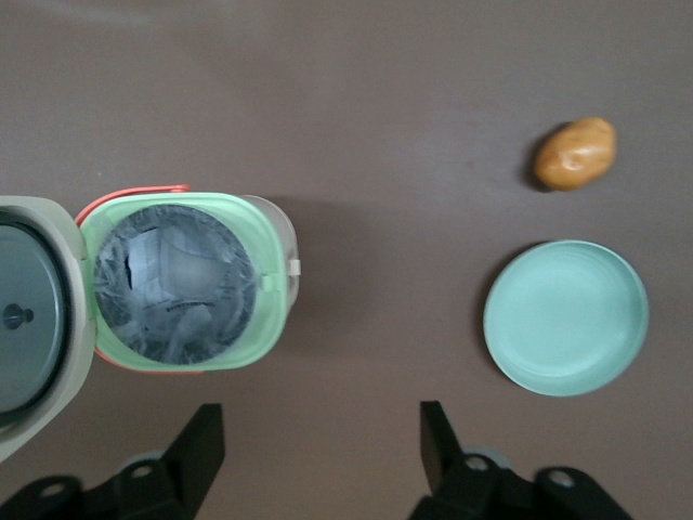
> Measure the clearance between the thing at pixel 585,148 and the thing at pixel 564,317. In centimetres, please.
6.4
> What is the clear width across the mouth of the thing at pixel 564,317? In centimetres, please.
18.7
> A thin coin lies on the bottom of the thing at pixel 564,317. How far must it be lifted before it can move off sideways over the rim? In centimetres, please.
1.5
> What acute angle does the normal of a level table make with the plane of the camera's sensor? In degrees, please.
81
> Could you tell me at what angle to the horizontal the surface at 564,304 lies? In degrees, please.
1
